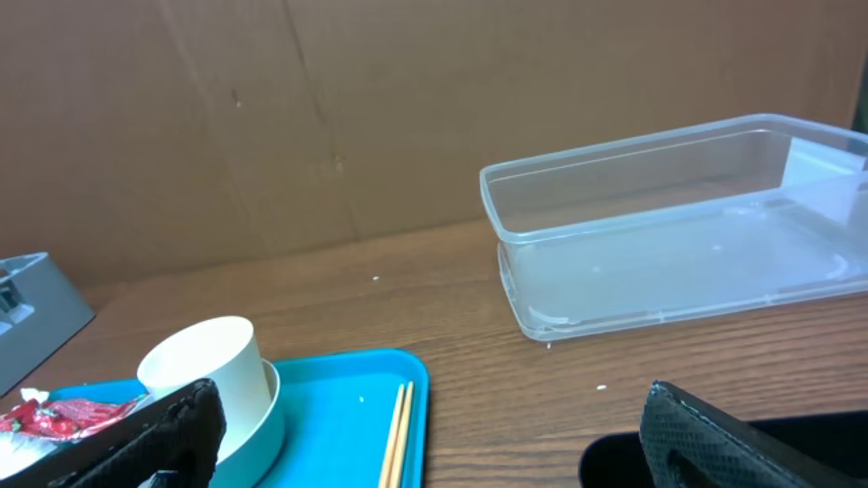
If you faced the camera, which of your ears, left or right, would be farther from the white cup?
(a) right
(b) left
b
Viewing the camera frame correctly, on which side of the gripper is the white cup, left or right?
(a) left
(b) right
a
